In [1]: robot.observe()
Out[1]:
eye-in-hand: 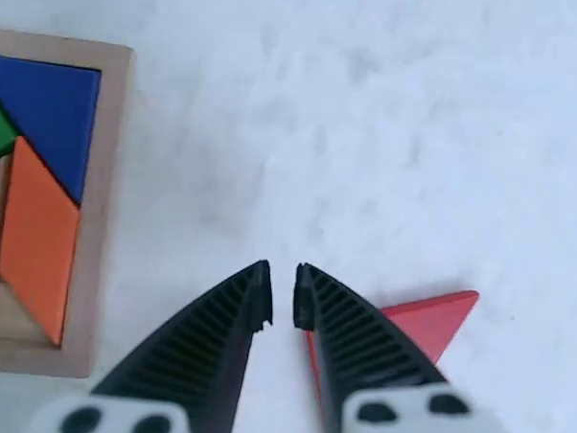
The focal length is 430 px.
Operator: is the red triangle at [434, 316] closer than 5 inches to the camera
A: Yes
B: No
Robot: B
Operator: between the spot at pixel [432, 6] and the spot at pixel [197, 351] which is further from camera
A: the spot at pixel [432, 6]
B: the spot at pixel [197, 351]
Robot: A
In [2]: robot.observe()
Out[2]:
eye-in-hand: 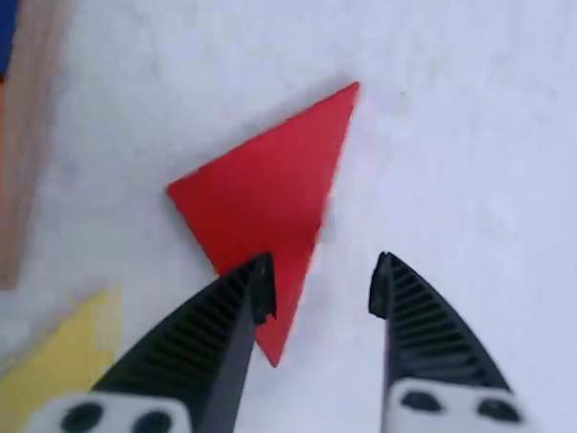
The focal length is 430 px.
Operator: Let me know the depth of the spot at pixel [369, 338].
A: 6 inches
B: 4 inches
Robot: A
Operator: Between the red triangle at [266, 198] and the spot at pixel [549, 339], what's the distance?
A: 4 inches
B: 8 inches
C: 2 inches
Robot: A
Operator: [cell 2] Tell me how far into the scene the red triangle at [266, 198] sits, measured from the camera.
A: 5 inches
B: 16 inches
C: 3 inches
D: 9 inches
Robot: A
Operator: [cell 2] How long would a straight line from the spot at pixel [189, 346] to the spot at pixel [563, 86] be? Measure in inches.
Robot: 5 inches.
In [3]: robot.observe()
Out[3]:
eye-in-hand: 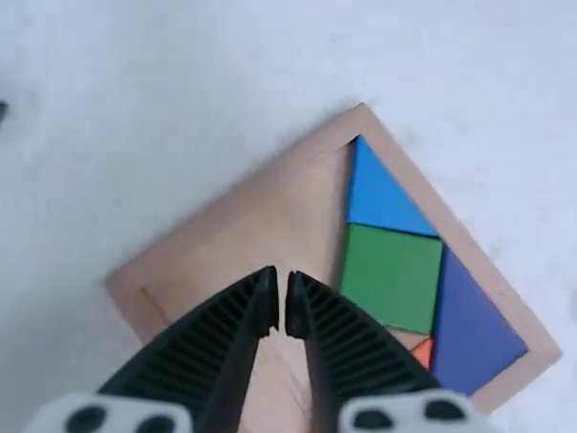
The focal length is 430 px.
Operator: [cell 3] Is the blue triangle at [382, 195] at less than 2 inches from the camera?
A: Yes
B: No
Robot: B
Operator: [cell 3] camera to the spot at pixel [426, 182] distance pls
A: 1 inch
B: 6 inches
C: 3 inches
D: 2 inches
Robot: B
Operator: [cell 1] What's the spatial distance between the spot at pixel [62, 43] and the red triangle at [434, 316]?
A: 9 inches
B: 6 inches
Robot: B
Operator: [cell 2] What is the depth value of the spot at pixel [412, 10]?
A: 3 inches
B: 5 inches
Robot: B
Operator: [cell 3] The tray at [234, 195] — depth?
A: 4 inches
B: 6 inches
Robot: B
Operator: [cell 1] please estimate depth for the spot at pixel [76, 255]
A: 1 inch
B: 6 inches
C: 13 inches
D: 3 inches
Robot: B
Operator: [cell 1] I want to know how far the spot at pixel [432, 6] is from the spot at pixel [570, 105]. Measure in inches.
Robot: 3 inches.
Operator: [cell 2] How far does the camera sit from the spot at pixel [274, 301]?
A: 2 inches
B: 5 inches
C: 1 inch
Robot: B
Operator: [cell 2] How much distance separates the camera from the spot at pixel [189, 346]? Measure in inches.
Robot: 4 inches.
